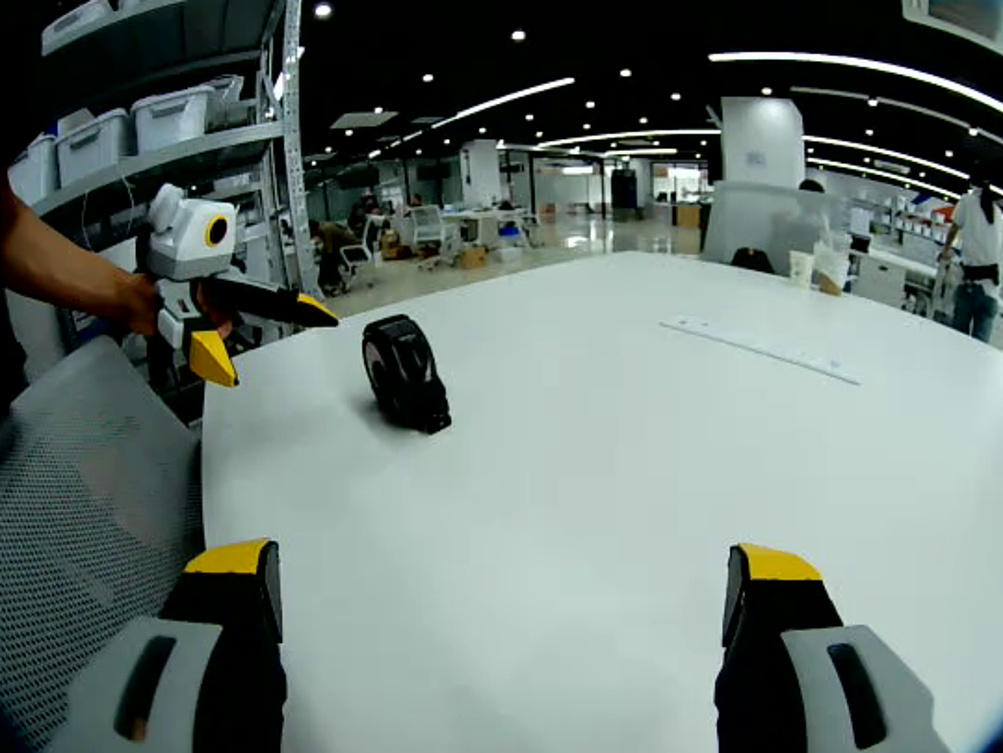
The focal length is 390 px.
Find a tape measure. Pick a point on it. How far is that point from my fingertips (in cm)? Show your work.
Where the fingertips would meet: pixel (515, 536), depth ≈ 12.5 cm
Tape measure: pixel (409, 372), depth ≈ 31.5 cm
Ahead = object depth − fingertip depth = 31.5 − 12.5 = 19.0 cm
Right of the fingertips ≈ -8.1 cm
Down from the fingertips ≈ -4.8 cm
Total distance = √(ahead² + right² + down²) = √(19.0² + (-8.1)² + (-4.8)²) = 21.2 cm
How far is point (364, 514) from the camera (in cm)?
23.0
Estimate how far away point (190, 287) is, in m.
0.24
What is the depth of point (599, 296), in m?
0.67
